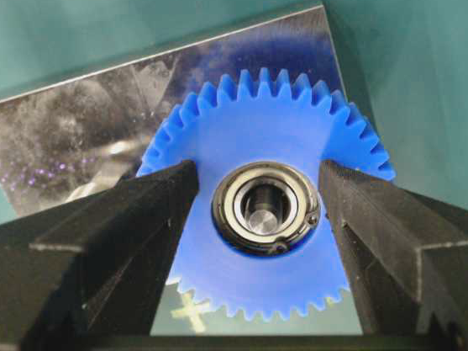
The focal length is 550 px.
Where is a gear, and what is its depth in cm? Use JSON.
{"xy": [230, 127], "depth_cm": 15.8}
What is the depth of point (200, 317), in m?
0.284
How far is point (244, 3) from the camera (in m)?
0.217
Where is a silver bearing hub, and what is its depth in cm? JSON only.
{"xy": [265, 204], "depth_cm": 16.4}
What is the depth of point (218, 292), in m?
0.182
